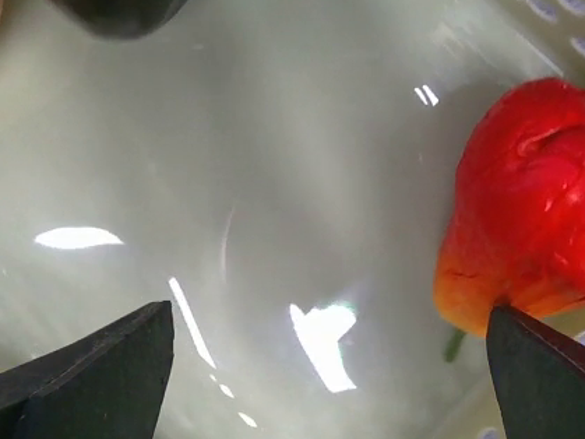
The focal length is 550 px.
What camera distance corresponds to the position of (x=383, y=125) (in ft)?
0.53

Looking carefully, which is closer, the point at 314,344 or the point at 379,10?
the point at 379,10

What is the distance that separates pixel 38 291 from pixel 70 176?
4.1 centimetres

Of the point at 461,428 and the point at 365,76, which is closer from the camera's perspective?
the point at 365,76

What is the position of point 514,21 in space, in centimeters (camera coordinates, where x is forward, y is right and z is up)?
(15.0, 6.2, 5.5)

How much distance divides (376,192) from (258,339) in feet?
0.21

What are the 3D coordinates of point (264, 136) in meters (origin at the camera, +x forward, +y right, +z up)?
(0.165, -0.008, 0.024)

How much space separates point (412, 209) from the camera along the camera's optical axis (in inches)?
6.60

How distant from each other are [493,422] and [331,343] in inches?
2.43

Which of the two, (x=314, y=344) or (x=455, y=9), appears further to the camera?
(x=314, y=344)

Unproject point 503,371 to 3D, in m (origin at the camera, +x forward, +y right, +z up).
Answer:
(0.129, 0.052, -0.037)

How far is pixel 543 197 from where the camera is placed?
0.13 metres

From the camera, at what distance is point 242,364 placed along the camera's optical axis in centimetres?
18.7

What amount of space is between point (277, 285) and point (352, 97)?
6.4 cm

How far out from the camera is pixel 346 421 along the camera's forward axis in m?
0.19

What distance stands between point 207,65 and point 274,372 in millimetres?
101

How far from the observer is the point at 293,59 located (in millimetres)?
158

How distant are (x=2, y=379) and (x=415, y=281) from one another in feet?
0.39

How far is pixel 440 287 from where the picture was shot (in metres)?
0.16

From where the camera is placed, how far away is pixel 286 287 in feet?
0.58

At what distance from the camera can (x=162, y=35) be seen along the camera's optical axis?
15.9 cm
